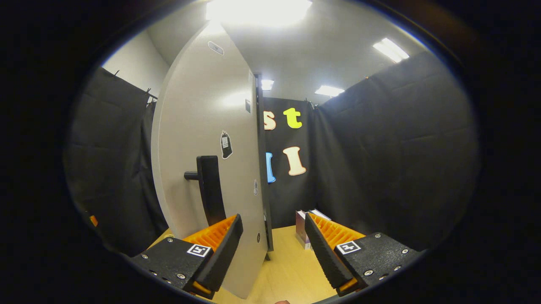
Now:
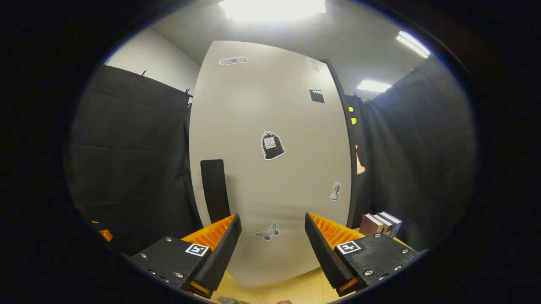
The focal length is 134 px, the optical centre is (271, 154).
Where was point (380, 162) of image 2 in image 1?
[321, 164]
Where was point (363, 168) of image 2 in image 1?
[304, 169]
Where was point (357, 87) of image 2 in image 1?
[315, 92]
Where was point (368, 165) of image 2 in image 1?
[310, 166]
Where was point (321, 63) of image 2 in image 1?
[253, 76]
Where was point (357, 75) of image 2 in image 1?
[316, 81]
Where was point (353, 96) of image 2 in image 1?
[304, 101]
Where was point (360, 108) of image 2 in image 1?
[308, 112]
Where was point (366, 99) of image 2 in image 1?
[317, 104]
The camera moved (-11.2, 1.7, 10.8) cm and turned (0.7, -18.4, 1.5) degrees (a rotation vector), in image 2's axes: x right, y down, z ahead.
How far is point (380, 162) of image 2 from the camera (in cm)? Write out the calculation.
Match in image 1: (321, 164)
Lens distortion: too large to triangulate
Depth ≈ 84.4 cm
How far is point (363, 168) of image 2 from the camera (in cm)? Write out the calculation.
Match in image 1: (304, 169)
Lens distortion: too large to triangulate
Depth ≈ 91.9 cm
